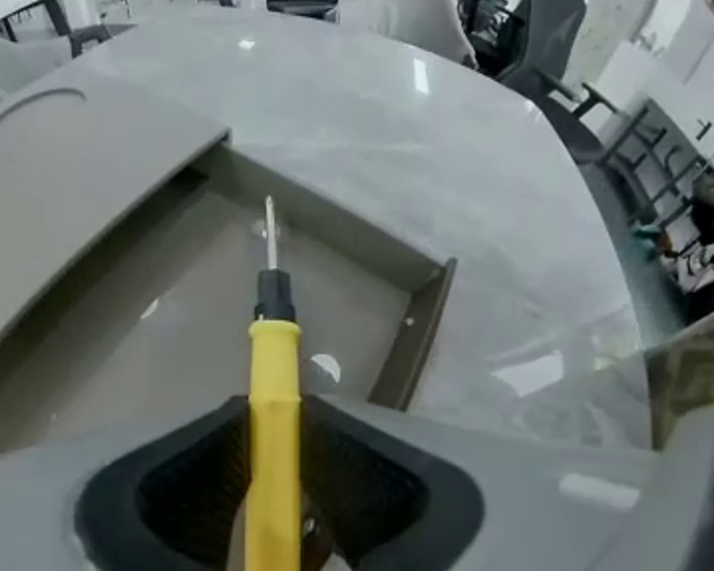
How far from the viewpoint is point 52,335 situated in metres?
0.103

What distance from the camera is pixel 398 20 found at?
2.987 feet

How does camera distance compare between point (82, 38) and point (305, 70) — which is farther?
point (82, 38)

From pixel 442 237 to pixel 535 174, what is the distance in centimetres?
19.0

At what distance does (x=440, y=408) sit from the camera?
0.535ft

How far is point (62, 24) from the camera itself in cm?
49.5

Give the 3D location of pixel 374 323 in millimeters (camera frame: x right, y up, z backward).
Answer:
(10, -21, -171)

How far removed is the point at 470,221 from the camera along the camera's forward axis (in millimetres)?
237

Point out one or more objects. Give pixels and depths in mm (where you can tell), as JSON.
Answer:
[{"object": "yellow handle", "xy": [275, 426]}, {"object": "open shallow grey box", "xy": [134, 327], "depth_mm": 123}]

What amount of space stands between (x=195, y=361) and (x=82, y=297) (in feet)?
0.244

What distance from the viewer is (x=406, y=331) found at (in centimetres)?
16.6

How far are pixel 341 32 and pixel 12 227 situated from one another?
0.502 m

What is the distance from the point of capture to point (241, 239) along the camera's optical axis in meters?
0.164

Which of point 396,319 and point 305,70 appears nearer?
point 396,319

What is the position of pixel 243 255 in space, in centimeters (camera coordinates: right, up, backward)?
(-6.4, 1.7, -16.1)

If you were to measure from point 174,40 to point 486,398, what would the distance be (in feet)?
1.624

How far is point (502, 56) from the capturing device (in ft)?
4.920

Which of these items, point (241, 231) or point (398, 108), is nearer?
point (241, 231)
